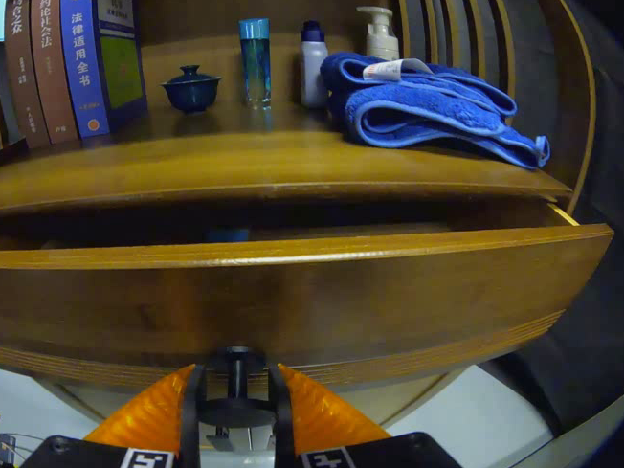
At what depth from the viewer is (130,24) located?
0.285 meters

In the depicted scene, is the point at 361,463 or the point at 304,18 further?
the point at 304,18

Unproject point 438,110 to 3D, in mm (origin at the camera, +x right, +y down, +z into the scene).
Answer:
(96, -99, 196)

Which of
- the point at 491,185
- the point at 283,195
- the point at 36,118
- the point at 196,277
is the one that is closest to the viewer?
the point at 196,277

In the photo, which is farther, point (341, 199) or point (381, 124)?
point (381, 124)

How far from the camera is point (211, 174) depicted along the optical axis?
160mm

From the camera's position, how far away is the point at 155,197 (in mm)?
139

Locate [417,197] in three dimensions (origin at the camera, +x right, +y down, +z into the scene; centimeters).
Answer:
(5.9, -2.3, 16.5)

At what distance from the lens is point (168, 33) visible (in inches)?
13.34

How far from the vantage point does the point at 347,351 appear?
0.139 meters

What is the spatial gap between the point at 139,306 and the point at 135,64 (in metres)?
0.426

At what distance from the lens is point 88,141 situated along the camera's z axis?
9.68 inches

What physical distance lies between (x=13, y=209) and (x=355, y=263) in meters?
0.187

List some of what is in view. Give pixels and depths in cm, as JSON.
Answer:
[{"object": "dark round knob", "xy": [236, 384], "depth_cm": 10.9}, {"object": "crumpled blue towel", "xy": [429, 110], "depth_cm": 19.7}, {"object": "dark cap", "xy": [312, 32], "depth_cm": 31.3}, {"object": "bench", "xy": [156, 166], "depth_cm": 17.3}]

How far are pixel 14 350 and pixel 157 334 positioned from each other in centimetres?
10.7

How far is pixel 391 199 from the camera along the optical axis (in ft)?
0.535

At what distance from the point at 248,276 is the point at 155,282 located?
33mm

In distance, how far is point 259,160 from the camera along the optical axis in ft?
0.596
